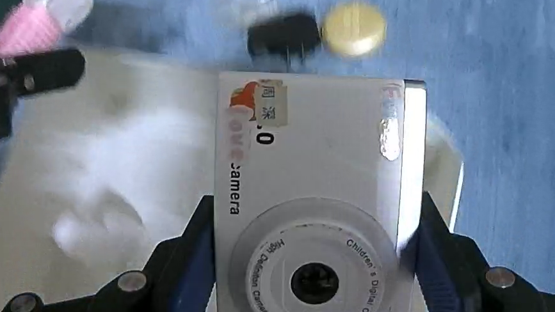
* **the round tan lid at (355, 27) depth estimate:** 31.7 cm
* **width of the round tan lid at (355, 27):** 5.2 cm
